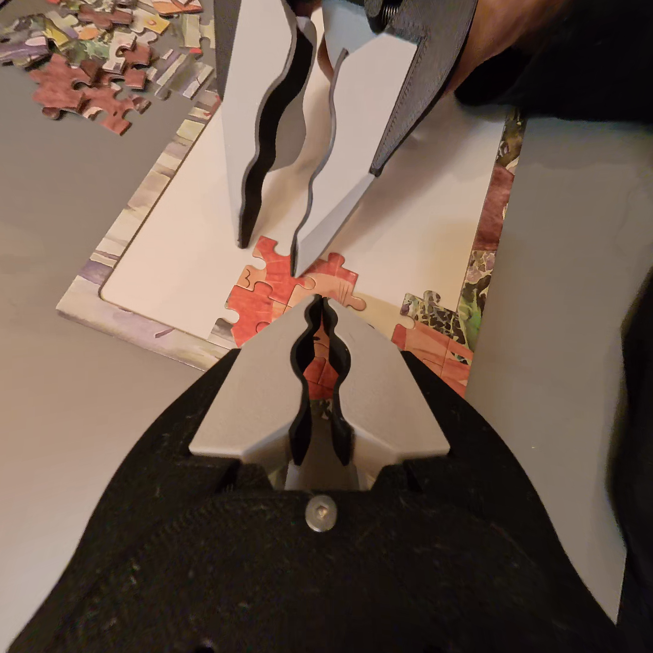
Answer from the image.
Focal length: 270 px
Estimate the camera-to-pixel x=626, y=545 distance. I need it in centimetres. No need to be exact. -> 14 cm
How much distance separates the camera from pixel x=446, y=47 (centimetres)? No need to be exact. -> 9 cm
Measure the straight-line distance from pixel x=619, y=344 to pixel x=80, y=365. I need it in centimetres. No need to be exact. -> 31 cm
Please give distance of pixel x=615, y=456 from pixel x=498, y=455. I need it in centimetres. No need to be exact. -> 16 cm
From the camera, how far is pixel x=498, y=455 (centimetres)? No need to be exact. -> 6 cm
